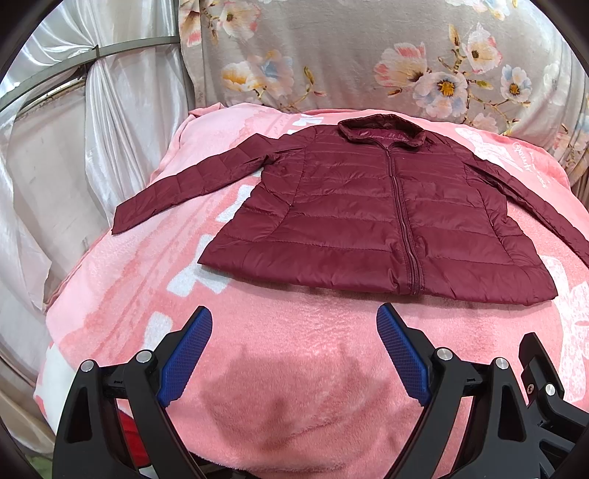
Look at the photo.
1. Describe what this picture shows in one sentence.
A dark maroon quilted jacket lies spread out on a pink blanket, with floral fabric behind it and a black gripper with blue pads in the foreground.
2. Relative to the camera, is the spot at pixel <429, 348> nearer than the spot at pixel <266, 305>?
yep
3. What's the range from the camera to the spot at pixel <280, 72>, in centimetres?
roughly 61.5 centimetres
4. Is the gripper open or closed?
It is open.
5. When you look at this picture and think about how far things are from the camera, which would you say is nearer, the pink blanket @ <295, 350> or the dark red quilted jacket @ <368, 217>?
the pink blanket
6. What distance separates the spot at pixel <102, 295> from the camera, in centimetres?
roughly 28.4 centimetres
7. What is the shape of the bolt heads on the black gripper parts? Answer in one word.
Round
